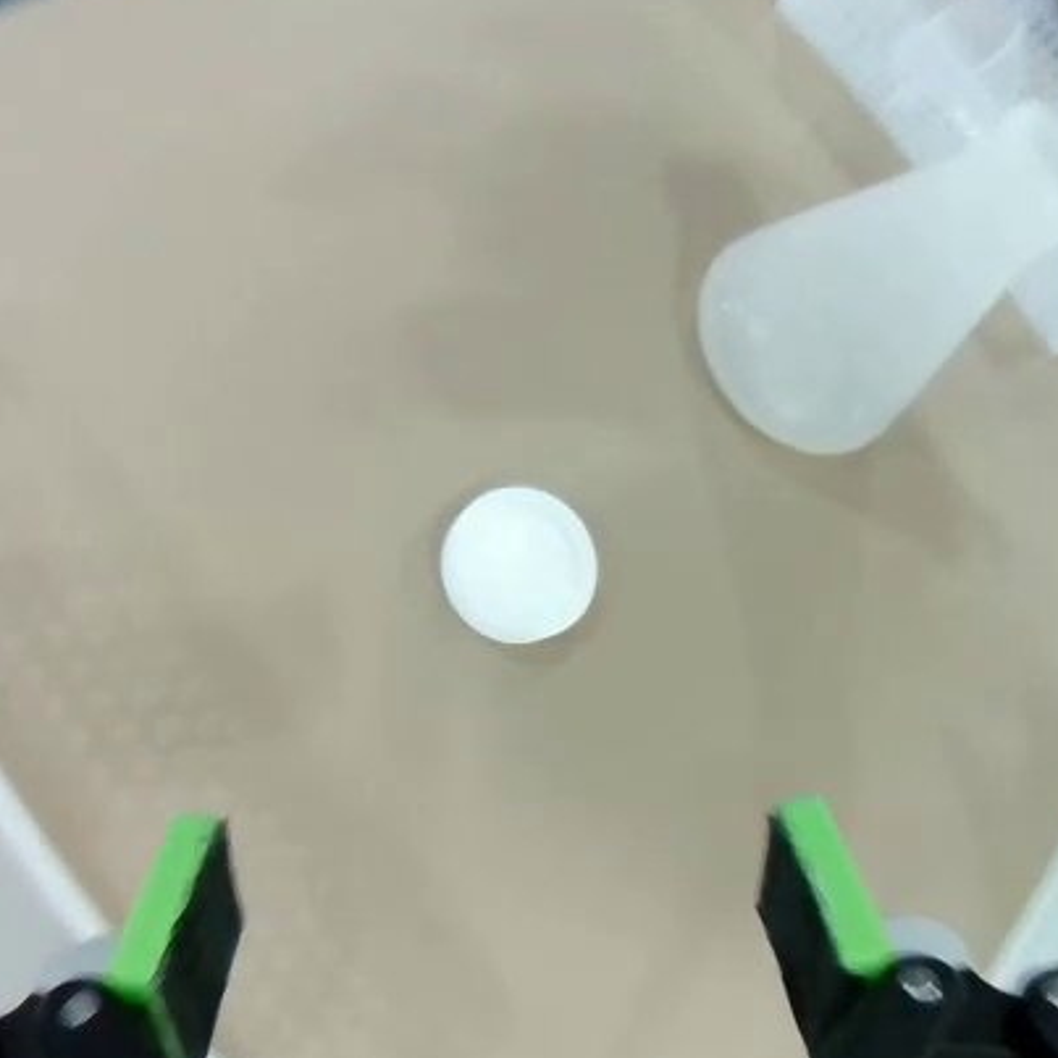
Input: How wide is the small white round cap, so I know how far to open the claw (mm)? A rough figure will do.
Output: 55 millimetres
Input: In the actual world, the frosted white conical flask near column 870, row 290 is how far from the small white round cap near column 521, row 565 (mm)? A rough figure will do.
Output: 165 millimetres
